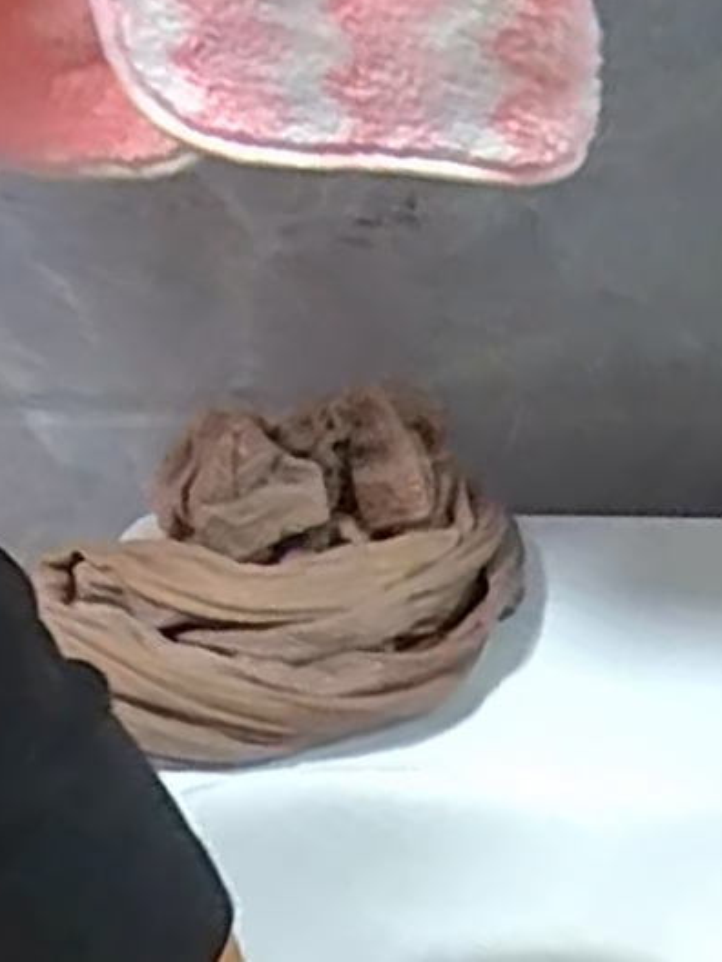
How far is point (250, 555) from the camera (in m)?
0.533
